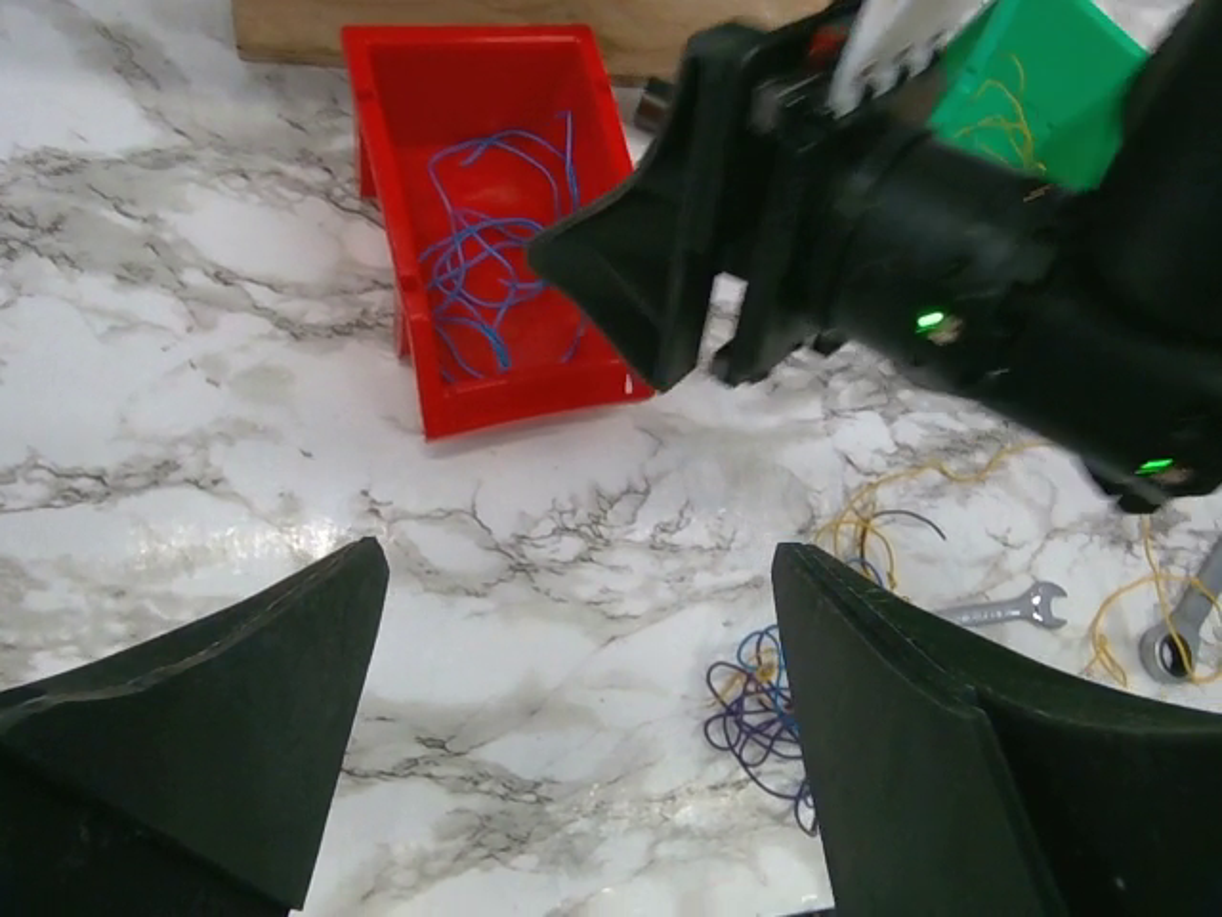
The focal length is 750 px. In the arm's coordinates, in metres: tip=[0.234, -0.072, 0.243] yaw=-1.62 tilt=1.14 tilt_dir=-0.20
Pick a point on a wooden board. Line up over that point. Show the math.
Wooden board: pixel (642, 33)
Going straight down, the gripper lands at: (455, 616)
Error right in the image ≈ 0.093 m
Error up in the image ≈ 0.349 m
Image right, in the arm's axes = (cos(yaw), sin(yaw)) = (cos(-1.62), sin(-1.62)) = (-0.049, -0.999)
Image up, in the arm's axes = (-sin(yaw), cos(yaw)) = (0.999, -0.049)
Move = error right × image right + error up × image up = 0.093 × (-0.049, -0.999) + 0.349 × (0.999, -0.049) = (0.344, -0.110) m
Goal = tip + move = (0.234, -0.072) + (0.344, -0.110) = (0.578, -0.182) m
Length of the move = √(0.344² + (-0.110)²) = 0.361 m
Lined up before moving (within 0.02 m)? 0.361 ≥ 0.02, so no
